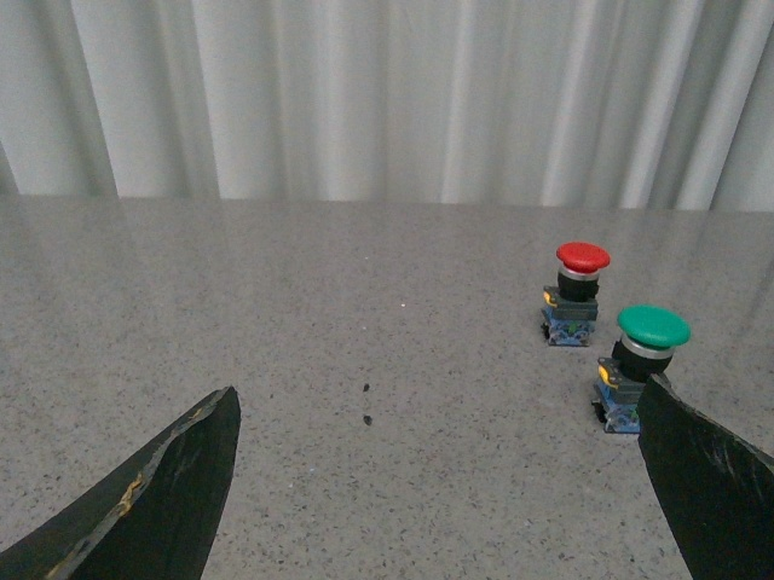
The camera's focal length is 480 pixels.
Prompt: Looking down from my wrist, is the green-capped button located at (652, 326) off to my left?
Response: No

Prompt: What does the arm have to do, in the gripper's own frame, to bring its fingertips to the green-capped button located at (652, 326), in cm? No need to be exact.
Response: 14 cm to the right, 8 cm down, 15 cm forward

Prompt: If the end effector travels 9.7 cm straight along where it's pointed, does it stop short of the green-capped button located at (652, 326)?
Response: Yes

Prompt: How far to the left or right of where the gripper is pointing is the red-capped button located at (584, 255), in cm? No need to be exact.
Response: 14 cm to the right

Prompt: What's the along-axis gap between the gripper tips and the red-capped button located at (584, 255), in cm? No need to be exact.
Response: 24 cm

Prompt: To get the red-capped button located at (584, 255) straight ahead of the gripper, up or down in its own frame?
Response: Down

